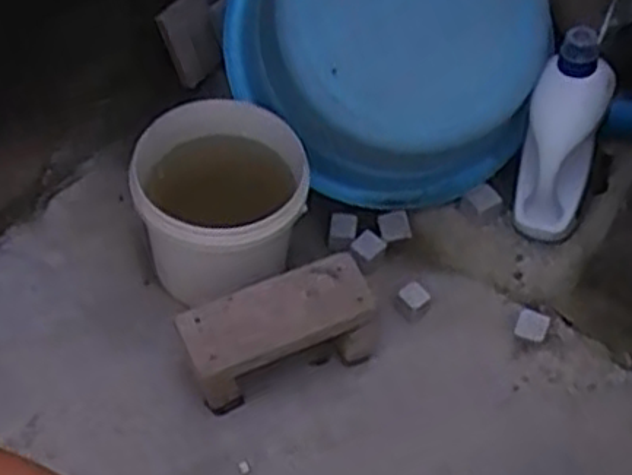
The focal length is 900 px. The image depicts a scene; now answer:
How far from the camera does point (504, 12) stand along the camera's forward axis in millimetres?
1384

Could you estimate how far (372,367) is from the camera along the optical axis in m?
1.401

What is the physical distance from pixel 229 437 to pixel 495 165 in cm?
64.7

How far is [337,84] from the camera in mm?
1369

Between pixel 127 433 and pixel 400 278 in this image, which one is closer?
pixel 127 433

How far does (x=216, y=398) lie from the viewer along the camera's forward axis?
1.350 metres

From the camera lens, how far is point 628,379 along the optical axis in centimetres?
139.8

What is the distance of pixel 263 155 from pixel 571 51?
1.609 feet

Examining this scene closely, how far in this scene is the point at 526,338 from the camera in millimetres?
1421

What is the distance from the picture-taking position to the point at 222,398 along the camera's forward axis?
4.441 ft

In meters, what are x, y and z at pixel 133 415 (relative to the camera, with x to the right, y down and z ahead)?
(-0.275, 0.268, 1.360)

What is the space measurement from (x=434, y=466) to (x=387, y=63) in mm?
607

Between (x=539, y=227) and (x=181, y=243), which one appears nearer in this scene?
(x=181, y=243)

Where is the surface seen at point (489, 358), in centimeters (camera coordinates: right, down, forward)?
(27.2, 19.0, 141.9)

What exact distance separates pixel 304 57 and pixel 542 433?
26.50 inches

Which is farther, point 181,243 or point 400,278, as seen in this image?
point 400,278

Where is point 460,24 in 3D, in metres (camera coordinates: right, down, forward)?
(0.223, -0.329, 1.391)

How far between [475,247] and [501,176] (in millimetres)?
133

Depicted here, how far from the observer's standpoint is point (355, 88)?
1.370m

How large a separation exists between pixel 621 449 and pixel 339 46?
741mm

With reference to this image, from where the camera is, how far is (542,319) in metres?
1.425
